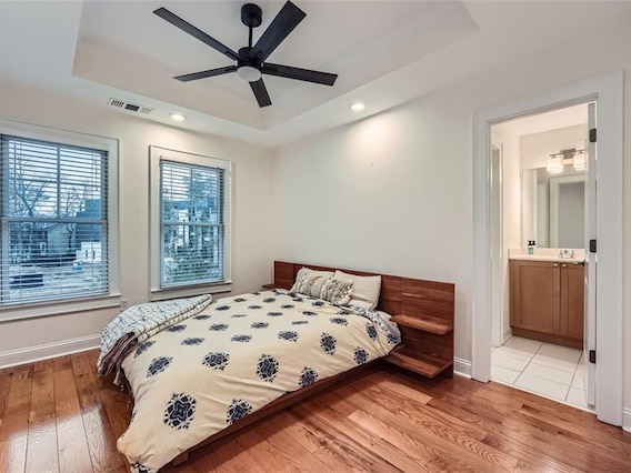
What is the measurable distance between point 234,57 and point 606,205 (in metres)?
2.60

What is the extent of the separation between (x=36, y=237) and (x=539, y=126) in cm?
547

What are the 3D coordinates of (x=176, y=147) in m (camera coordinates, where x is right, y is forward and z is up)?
(-1.69, 3.70, 1.08)

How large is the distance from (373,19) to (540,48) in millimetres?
1197

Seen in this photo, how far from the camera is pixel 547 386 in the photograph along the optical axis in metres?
2.55

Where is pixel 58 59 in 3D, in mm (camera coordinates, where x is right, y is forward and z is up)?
(-1960, 2290, 1349)

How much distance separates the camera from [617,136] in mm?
2037

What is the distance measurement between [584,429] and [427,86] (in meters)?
2.72

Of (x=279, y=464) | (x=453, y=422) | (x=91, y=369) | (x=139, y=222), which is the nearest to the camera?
(x=279, y=464)

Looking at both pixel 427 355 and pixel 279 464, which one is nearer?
pixel 279 464

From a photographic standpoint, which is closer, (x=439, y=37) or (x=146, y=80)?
(x=439, y=37)

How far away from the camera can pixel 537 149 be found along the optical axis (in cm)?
403

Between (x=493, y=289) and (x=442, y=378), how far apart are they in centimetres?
123

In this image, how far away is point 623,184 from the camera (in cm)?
202

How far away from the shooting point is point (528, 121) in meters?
3.65

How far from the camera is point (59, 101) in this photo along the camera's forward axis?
2913 mm

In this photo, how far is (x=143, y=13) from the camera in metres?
2.21

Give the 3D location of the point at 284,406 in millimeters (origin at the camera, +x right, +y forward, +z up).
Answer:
(-215, 2147, -1177)

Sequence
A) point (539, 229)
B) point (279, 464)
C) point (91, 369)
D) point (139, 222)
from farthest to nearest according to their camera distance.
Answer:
point (539, 229)
point (139, 222)
point (91, 369)
point (279, 464)

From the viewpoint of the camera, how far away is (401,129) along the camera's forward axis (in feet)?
10.3

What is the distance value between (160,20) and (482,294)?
329cm

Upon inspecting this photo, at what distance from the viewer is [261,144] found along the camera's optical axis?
4493mm
